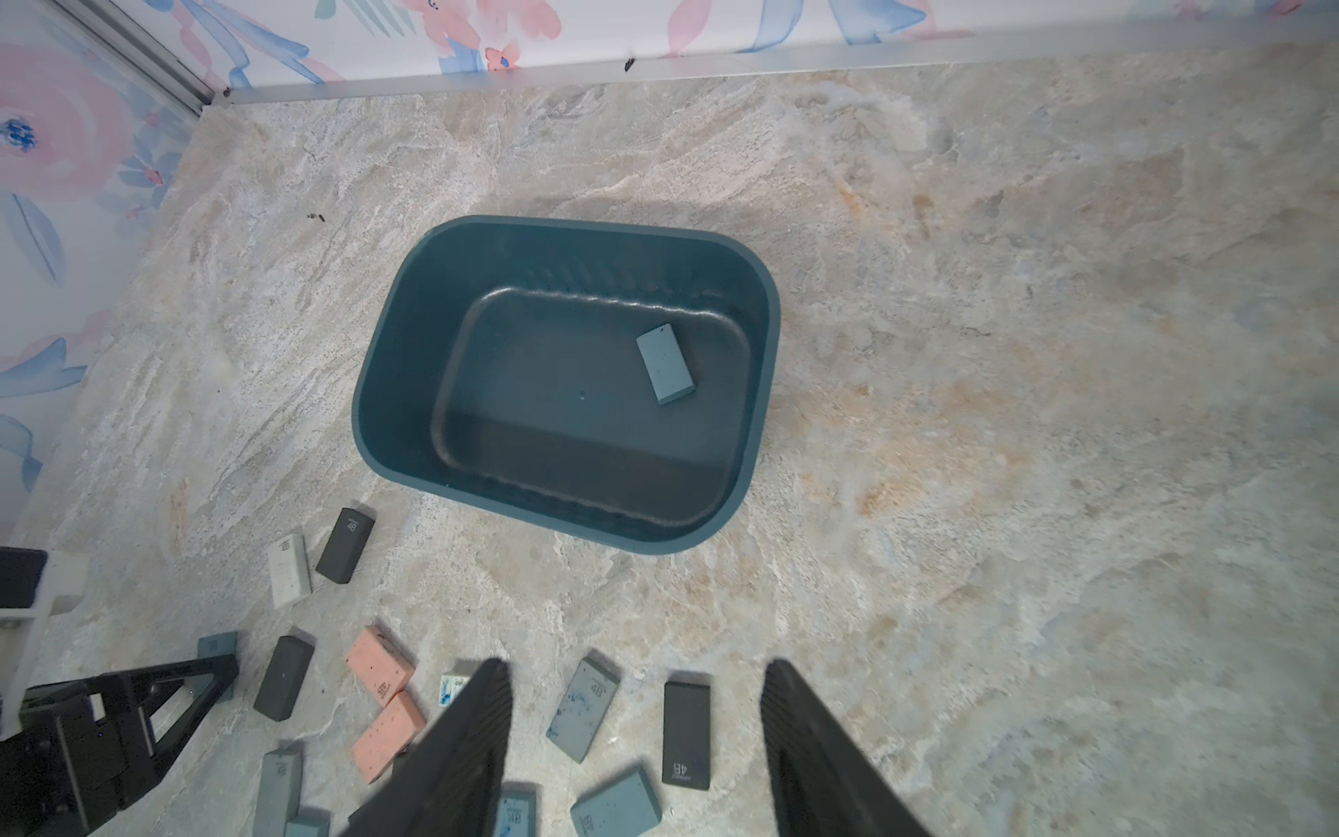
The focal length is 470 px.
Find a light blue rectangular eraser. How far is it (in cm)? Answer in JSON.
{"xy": [671, 381], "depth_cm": 29.7}
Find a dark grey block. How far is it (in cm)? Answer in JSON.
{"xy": [583, 707], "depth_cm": 26.6}
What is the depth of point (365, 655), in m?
0.306
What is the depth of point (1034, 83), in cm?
30.2
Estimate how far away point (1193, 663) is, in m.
0.215
